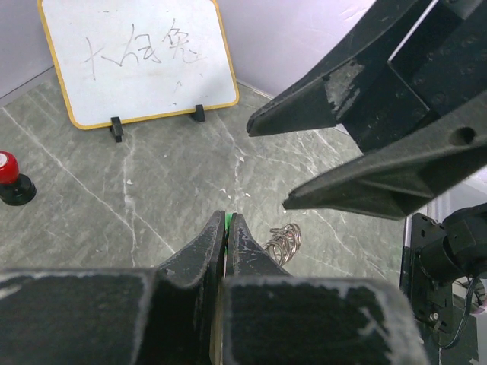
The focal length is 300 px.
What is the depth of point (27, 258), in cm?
36.7
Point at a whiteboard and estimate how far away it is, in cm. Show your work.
Position in the image: (135, 60)
Edge pixels: (55, 66), (224, 38)
Size in pixels = √((224 - 55)² + (66 - 38)²) = 171 px
Physical size ≈ 29.7 cm
Depth = focal length · physical size / size in pixels = 300 · 29.7 / 171 = 52.1 cm
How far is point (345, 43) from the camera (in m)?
0.16
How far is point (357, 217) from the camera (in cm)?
52.4
